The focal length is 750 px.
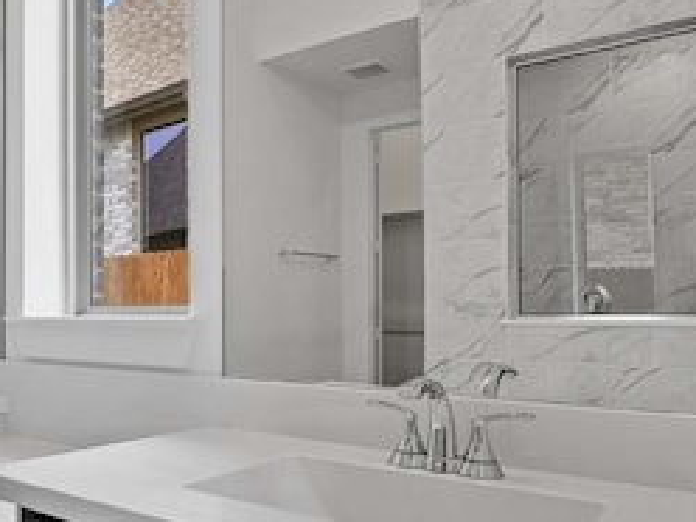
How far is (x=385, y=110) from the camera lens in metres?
1.40

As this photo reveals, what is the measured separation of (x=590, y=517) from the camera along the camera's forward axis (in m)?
1.02

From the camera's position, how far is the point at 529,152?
1.30m

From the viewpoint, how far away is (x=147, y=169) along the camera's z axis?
1.85 meters

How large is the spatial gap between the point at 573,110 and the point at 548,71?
0.24 ft

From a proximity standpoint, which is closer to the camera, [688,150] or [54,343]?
[688,150]

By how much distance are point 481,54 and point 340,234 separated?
366 millimetres

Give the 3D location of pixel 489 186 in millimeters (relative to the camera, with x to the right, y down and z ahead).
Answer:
(203, -113, 1324)

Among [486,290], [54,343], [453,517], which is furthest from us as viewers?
[54,343]

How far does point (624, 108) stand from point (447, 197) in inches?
10.5

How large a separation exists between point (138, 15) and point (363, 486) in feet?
4.40

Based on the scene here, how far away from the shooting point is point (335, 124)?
1447 mm

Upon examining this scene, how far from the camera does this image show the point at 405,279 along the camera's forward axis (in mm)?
1386

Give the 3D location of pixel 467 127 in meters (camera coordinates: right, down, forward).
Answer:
(0.17, -0.21, 1.34)

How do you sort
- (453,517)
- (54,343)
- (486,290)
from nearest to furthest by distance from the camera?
1. (453,517)
2. (486,290)
3. (54,343)

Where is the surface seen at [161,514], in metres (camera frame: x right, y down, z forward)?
(-0.21, 0.29, 0.82)

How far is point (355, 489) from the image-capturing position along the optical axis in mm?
1165

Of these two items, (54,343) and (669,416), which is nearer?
(669,416)

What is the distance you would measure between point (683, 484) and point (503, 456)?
22cm

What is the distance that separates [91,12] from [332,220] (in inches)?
41.6

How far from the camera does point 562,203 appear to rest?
4.19 feet

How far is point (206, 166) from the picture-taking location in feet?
5.15
